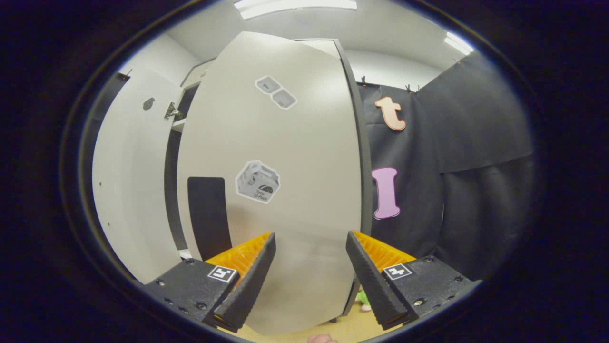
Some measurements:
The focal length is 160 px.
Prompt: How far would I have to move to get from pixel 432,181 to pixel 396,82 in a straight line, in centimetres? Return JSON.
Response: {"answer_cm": 89.8}

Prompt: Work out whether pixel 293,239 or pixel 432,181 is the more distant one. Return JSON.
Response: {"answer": "pixel 432,181"}

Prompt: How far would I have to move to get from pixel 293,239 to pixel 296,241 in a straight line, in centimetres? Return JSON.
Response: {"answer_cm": 0.7}

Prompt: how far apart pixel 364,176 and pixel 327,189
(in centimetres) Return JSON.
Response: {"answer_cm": 6.7}

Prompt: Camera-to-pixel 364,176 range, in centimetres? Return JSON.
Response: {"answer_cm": 23.9}

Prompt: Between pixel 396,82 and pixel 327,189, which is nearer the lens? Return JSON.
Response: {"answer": "pixel 327,189"}

